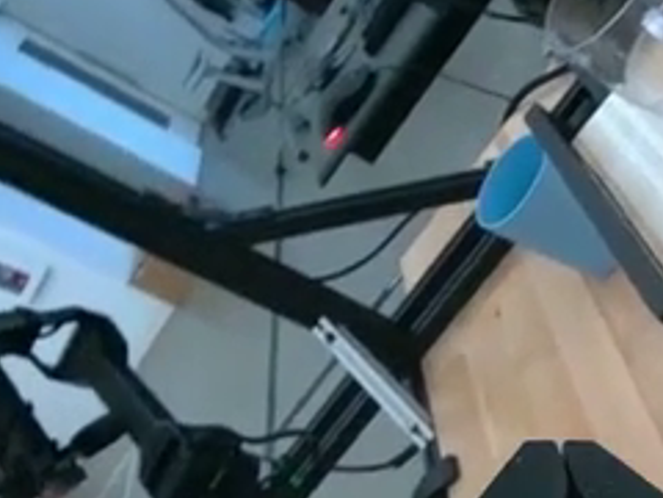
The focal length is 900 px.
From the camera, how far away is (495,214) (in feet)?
2.13

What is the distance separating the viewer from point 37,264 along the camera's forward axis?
17.478 ft

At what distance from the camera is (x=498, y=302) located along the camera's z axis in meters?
0.78

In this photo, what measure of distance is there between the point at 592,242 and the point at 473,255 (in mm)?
210

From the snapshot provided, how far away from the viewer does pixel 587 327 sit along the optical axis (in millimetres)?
645

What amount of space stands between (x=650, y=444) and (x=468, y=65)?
765 mm

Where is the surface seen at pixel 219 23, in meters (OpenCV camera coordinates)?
(-0.598, -1.263, 5.360)

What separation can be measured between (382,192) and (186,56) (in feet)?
15.69

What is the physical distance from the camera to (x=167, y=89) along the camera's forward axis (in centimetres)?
541.0

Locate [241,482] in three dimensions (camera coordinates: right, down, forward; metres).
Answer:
(-0.092, 0.248, 0.961)

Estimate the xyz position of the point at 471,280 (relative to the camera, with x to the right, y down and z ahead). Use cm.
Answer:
(13.2, 3.0, 82.6)

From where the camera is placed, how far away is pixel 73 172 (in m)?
0.77

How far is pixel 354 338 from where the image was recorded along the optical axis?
0.83 m

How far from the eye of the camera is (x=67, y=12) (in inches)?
207.57

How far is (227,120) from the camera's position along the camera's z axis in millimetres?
5510
